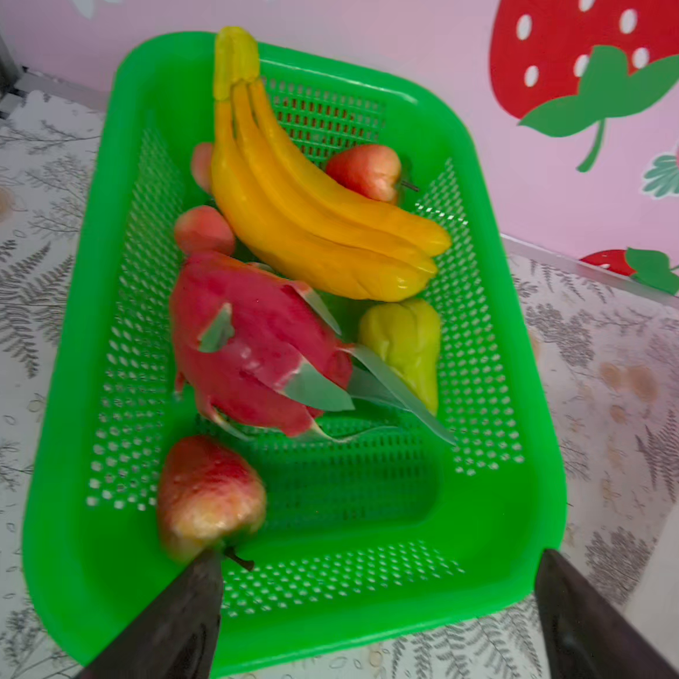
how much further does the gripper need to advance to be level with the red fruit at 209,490 10.3 cm
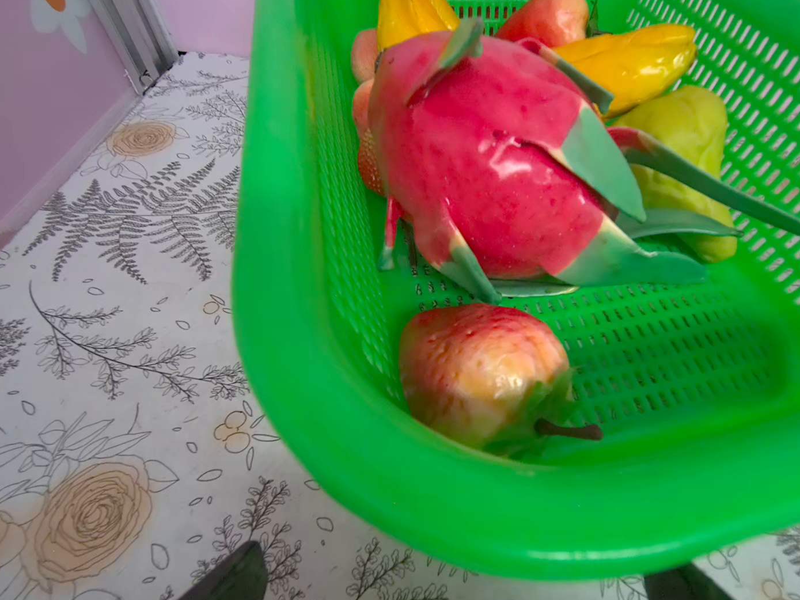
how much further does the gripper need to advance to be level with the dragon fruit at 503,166 9.0 cm
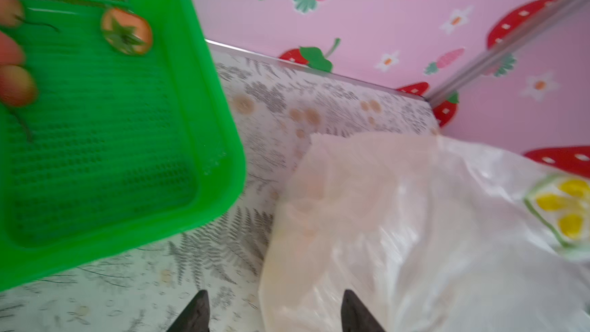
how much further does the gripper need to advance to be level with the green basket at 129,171 19.9 cm
